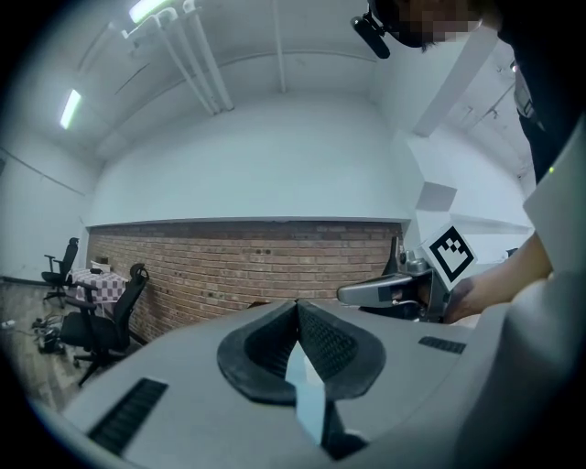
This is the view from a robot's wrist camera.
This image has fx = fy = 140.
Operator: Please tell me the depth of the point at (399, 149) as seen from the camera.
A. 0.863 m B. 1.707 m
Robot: A
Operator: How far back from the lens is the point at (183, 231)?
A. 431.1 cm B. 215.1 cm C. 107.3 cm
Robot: C
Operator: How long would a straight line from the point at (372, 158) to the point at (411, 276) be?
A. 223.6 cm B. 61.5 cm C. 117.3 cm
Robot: C
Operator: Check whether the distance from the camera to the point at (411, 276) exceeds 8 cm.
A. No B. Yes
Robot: B
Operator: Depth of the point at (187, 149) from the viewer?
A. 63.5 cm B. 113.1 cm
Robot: B
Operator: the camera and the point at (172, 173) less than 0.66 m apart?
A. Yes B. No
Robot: B
